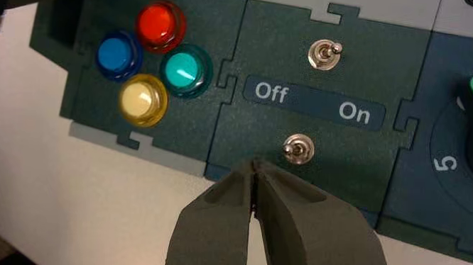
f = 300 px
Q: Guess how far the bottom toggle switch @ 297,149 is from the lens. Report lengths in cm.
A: 16.9 cm.
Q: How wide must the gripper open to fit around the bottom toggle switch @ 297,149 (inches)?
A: 0.7 in.
